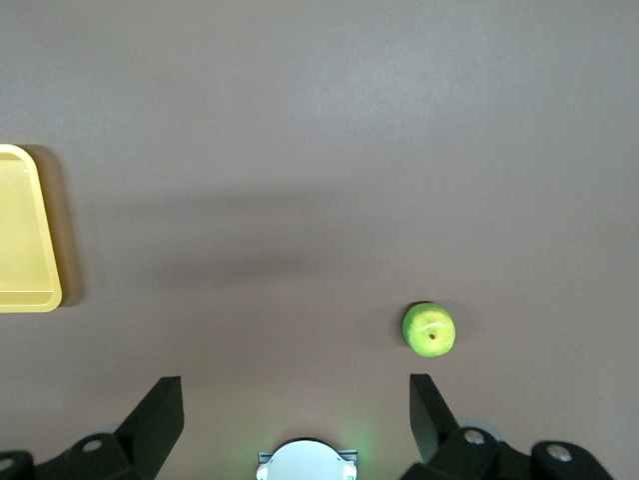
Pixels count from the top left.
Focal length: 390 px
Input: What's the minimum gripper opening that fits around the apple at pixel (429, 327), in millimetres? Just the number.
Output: 77
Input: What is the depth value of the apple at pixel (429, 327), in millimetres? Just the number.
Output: 581
